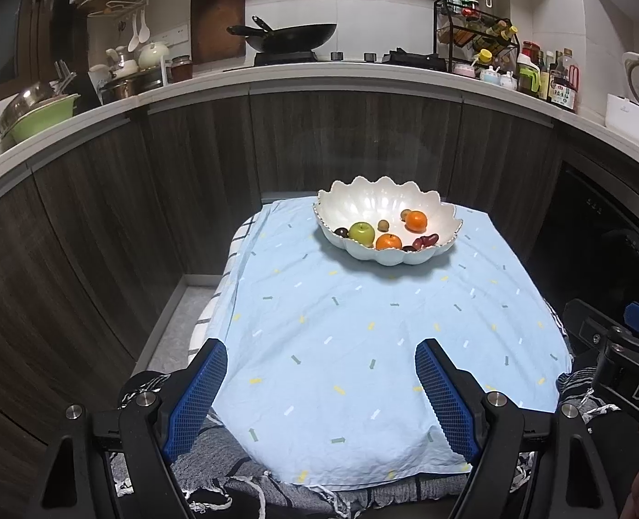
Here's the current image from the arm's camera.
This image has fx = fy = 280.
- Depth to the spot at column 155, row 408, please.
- It's about 6.5 cm away.
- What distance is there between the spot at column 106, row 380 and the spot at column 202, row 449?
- Close to 63.9 cm.
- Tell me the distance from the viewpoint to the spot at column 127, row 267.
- Its depth is about 71.3 cm.
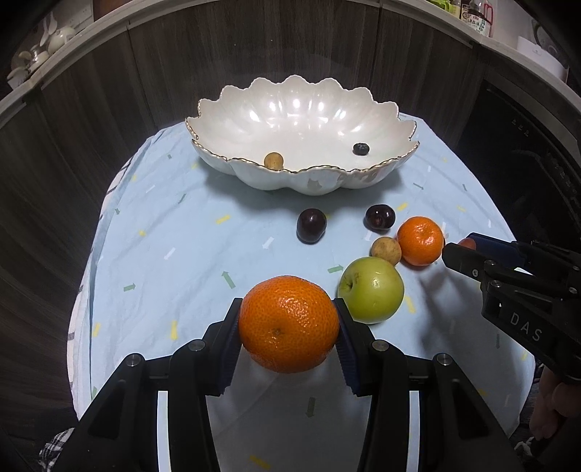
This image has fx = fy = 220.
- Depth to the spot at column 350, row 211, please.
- It's about 22.2 cm away.
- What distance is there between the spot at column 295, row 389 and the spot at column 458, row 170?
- Close to 37.4 cm.
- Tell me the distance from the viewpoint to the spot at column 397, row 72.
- Its depth is about 41.8 cm.
